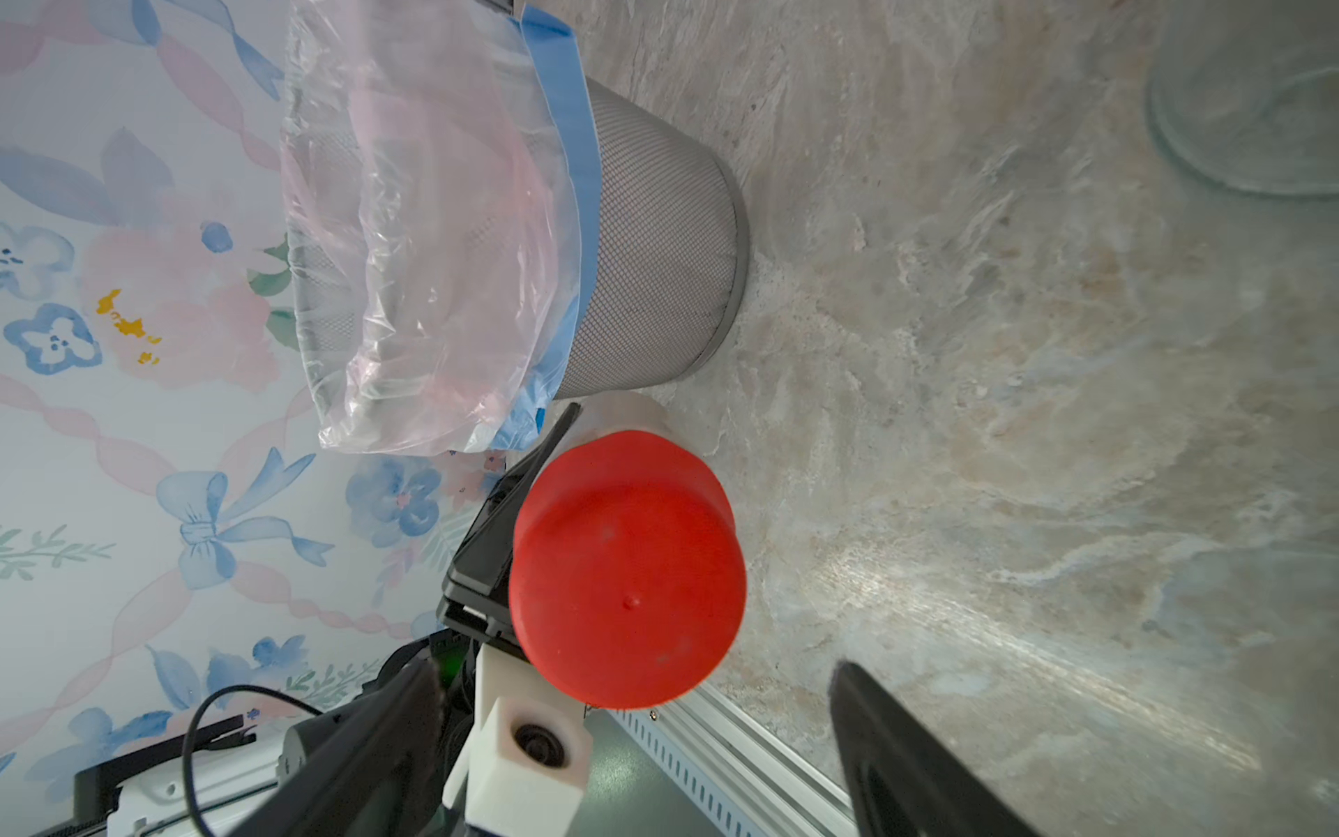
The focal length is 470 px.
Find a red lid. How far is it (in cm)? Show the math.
Location: (630, 588)
Endpoints: (510, 598), (738, 545)
Size in the image = sqrt((738 - 510)**2 + (598 - 545)**2) = 234 px
Real size ~ 5.9 cm
Distance = focal length * real size / size in the image = 470 * 5.9 / 234 = 11.9 cm
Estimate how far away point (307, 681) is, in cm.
66.9
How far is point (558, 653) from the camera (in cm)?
11.8
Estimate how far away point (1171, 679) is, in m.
0.229
